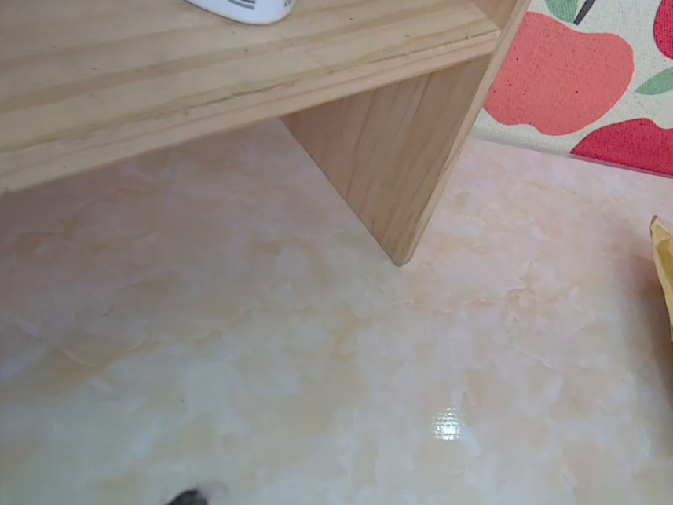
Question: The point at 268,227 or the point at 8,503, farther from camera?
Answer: The point at 268,227.

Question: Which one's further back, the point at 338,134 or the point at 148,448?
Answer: The point at 338,134.

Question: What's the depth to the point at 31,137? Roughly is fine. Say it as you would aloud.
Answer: One hundred seventy-three millimetres.

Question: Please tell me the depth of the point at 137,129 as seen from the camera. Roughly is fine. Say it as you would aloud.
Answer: One hundred eighty-five millimetres.

